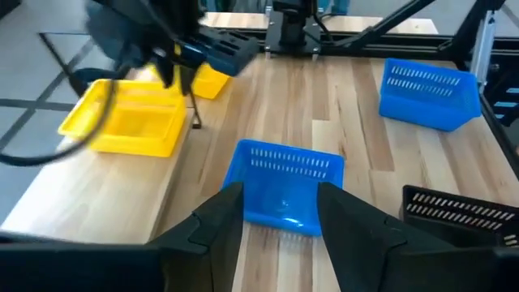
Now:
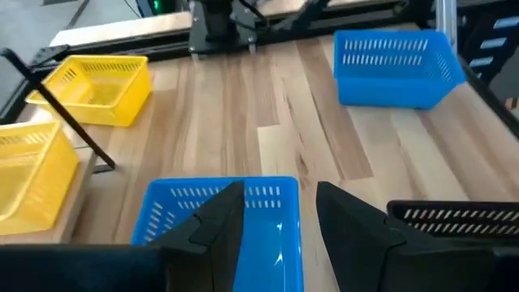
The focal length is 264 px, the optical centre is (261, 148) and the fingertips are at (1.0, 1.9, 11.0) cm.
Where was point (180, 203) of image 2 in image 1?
[253, 160]
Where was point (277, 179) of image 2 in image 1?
[328, 156]
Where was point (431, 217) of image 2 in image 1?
[432, 203]
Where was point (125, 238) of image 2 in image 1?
[210, 179]
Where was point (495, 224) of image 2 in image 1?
[482, 218]
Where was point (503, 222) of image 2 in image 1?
[488, 217]
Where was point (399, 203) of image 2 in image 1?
[412, 188]
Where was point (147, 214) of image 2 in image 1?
[236, 162]
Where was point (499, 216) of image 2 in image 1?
[485, 211]
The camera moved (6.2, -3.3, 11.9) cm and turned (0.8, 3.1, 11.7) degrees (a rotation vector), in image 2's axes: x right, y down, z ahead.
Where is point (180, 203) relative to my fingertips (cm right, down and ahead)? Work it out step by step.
In image 1: (253, 160)
Lens distortion: small
With the camera's turn undone = (253, 160) rotated by (-0.8, -3.1, -11.7) degrees = (242, 167)
Parallax in x = 242 − 180 = 62 px
Pixels from centre = 242 − 261 = -19 px
Depth = (focal length × move right − pixels from centre × move ahead) / parallax = (264 × 6.2 − (-19) × 11.9) / 62 = (1636.8 − (-226.1)) / 62 = 1862.9 / 62 = 30.0 cm
Right of the camera = (x − centre x) × depth / focal length = (180 − 261) × 30.0 / 264 = -9.2 cm
Down from the camera = (y − centre y) × depth / focal length = (203 − 148) × 30.0 / 264 = 6.2 cm
Offset = (right, down, depth) − fingertips = (-9.2, 6.2, 30.0) − (1.0, 1.9, 11.0) = (-10.2, 4.3, 19.0) cm
Would the fingertips close on that exact spot? no
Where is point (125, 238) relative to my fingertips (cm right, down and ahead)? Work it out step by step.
In image 1: (210, 179)
Lens distortion: small
With the camera's turn undone = (210, 179) rotated by (-0.8, -3.1, -11.7) degrees = (203, 194)
Parallax in x = 203 − 125 = 78 px
Pixels from centre = 203 − 261 = -58 px
Depth = (focal length × move right − pixels from centre × move ahead) / parallax = (264 × 6.2 − (-58) × 11.9) / 78 = (1636.8 − (-690.2)) / 78 = 2327 / 78 = 29.8 cm
Right of the camera ≈ -15.5 cm
Down from the camera ≈ 10.3 cm
Offset = (right, down, depth) − fingertips = (-15.5, 10.3, 29.8) − (1.0, 1.9, 11.0) = (-16.5, 8.4, 18.8) cm
Would the fingertips close on that exact spot? no
